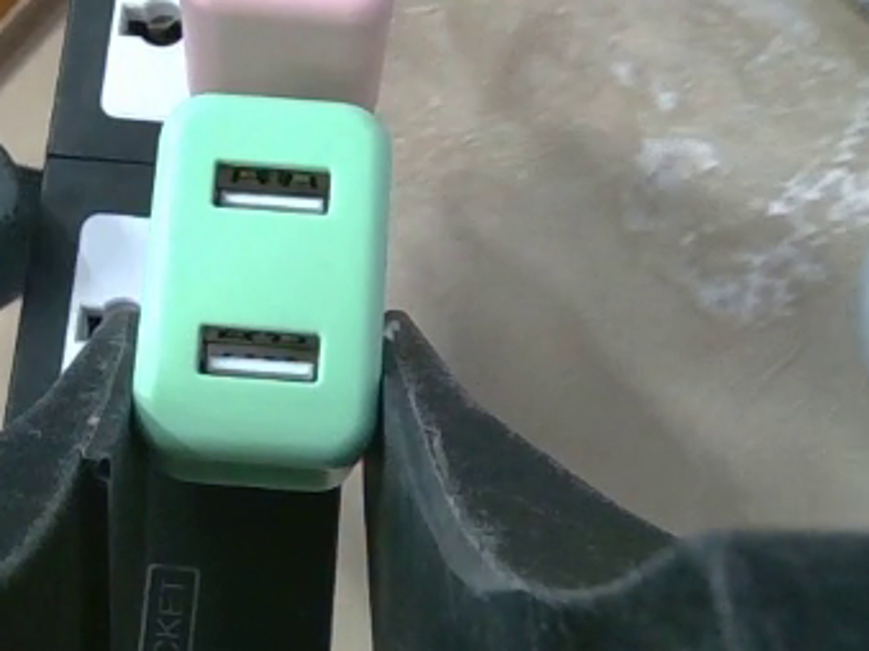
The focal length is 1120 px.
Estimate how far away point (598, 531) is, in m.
0.08
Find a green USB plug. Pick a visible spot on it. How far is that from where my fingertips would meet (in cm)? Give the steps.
Where the fingertips would meet: pixel (260, 332), depth ≈ 15.0 cm
Green USB plug: pixel (255, 378), depth ≈ 11.6 cm
Forward = object depth − fingertip depth = 11.6 − 15.0 = -3.4 cm
Right of the fingertips ≈ 0.0 cm
Down from the fingertips ≈ 0.1 cm
Distance = √(forward² + right² + down²) = √((-3.4)² + 0.0² + 0.1²) = 3.4 cm
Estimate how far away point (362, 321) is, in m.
0.12
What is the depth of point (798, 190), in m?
0.22
